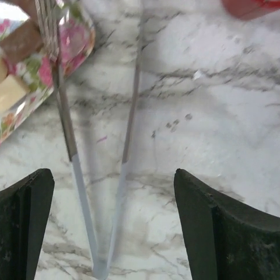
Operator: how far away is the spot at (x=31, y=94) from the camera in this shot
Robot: It's roughly 9.1 inches from the lens.
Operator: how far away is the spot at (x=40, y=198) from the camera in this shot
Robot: It's roughly 4.9 inches from the lens.
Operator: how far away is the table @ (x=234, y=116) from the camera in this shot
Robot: It's roughly 9.1 inches from the lens.
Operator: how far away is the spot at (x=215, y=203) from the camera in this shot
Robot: It's roughly 3.7 inches from the lens.
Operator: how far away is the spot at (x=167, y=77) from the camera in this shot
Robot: It's roughly 8.8 inches from the lens.
